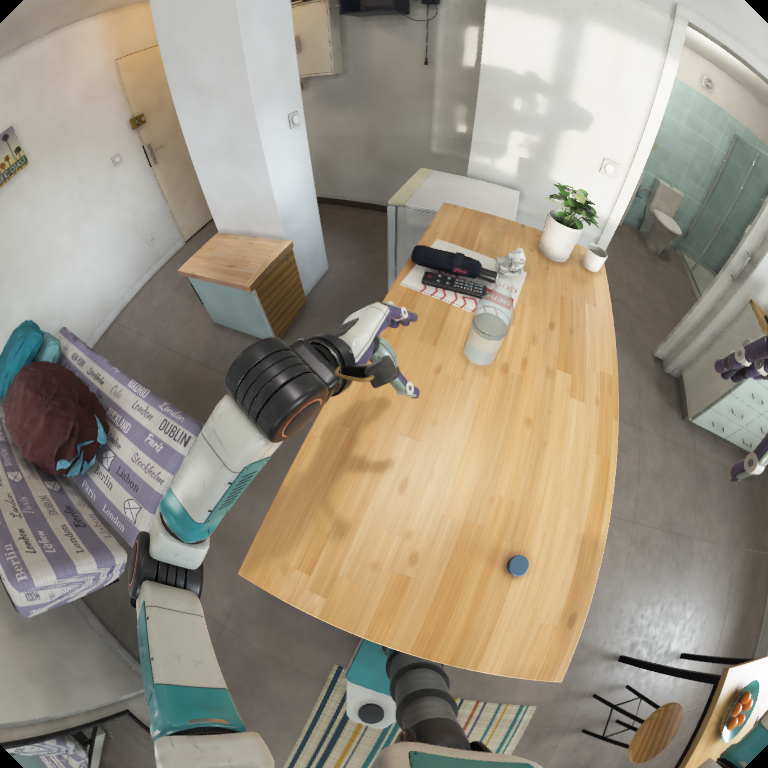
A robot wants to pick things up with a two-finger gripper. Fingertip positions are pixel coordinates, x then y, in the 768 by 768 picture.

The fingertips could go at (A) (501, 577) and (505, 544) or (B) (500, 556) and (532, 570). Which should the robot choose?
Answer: B

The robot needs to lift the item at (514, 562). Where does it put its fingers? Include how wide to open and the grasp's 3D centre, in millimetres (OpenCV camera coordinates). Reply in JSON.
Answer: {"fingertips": [[513, 581], [517, 549]], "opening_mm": 60, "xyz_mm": [233, 322, 466]}

